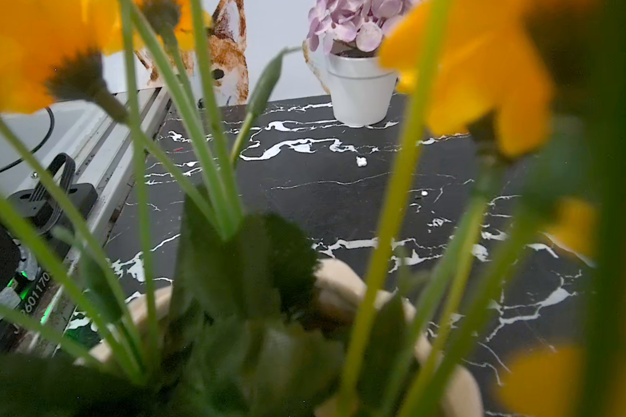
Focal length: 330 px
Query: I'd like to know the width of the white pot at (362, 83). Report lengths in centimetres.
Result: 5.5 centimetres
